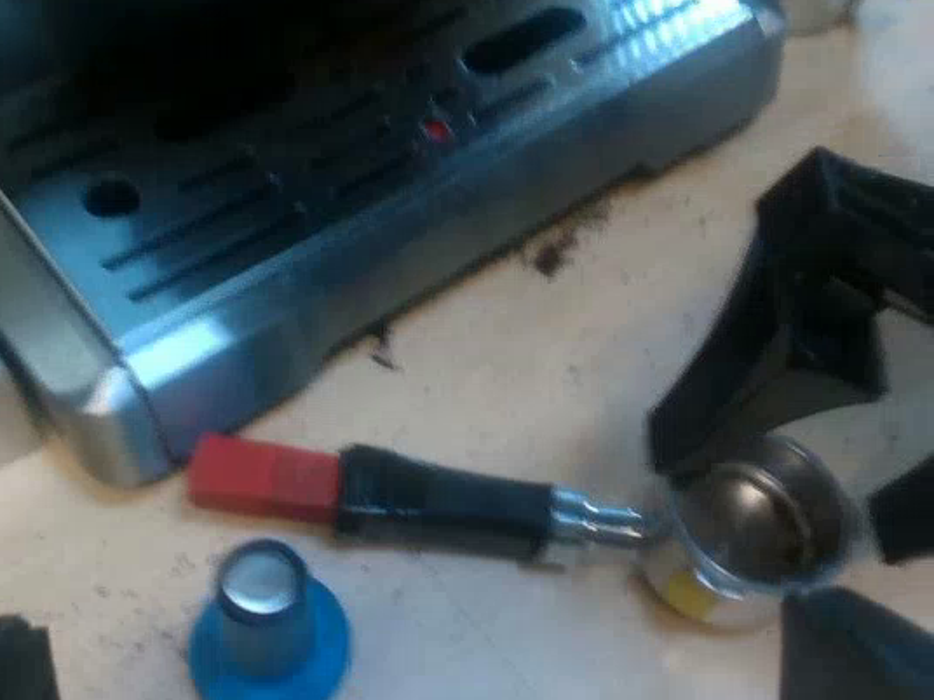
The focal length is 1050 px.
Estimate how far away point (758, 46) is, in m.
0.420
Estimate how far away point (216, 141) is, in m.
0.367
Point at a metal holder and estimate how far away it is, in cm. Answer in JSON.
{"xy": [516, 512], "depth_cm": 33.8}
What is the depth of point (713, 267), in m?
0.426
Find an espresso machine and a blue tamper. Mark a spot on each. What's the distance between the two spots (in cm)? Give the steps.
Espresso machine: pixel (342, 199), depth ≈ 35.8 cm
Blue tamper: pixel (269, 631), depth ≈ 27.7 cm
Difference in the image plane ≈ 13.2 cm
Depth difference = 35.8 − 27.7 = 8.1 cm
Distance = √(difference in the image plane² + depth difference²) = √(13.2² + 8.1²) = 15.5 cm
